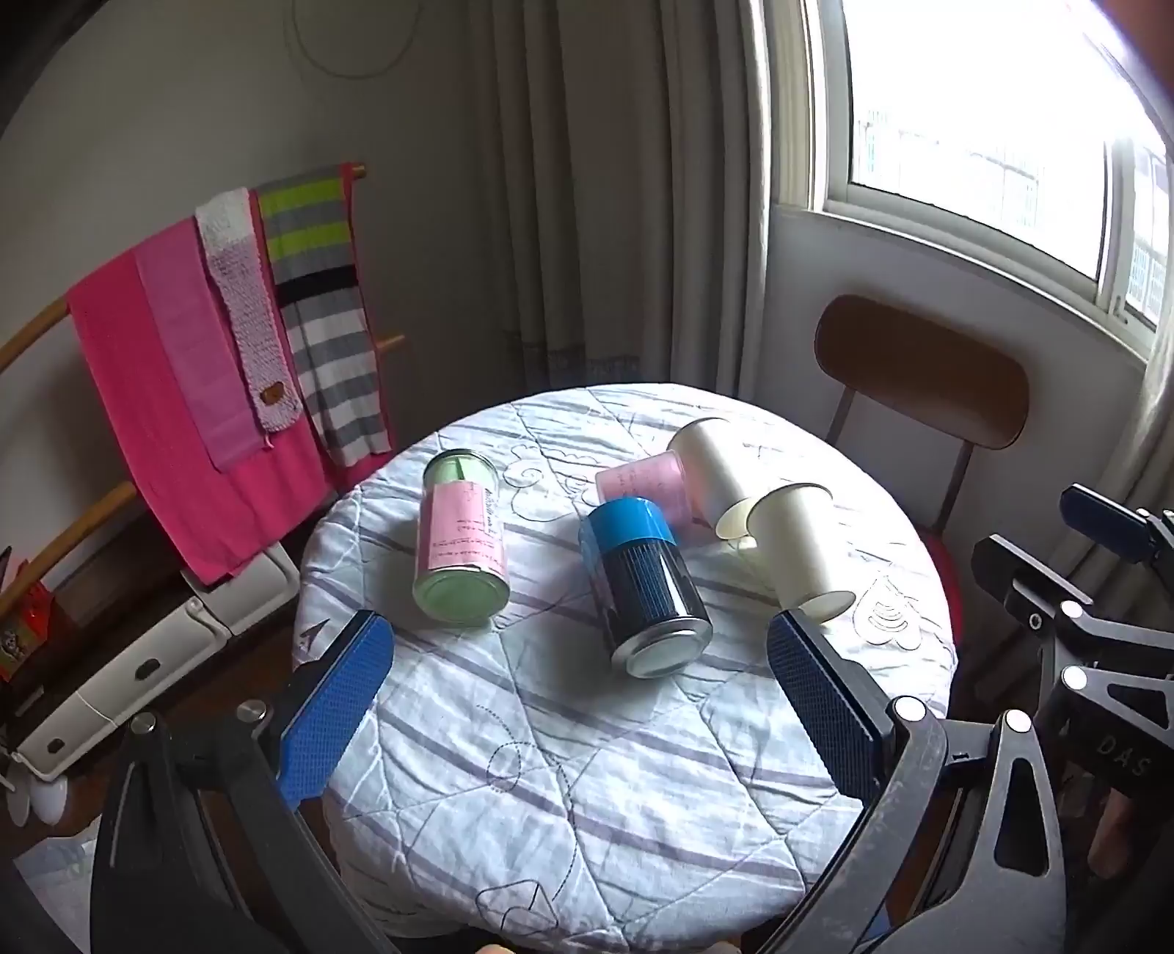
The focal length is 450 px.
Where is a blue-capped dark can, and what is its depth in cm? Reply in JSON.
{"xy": [650, 604], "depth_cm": 24.1}
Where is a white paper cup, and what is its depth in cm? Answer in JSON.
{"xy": [797, 534], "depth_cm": 27.3}
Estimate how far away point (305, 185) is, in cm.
67.8
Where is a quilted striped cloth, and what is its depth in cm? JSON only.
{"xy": [303, 210], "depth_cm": 70.3}
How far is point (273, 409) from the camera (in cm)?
81.4
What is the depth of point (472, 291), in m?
1.388
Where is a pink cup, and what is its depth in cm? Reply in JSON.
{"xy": [654, 478], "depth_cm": 33.3}
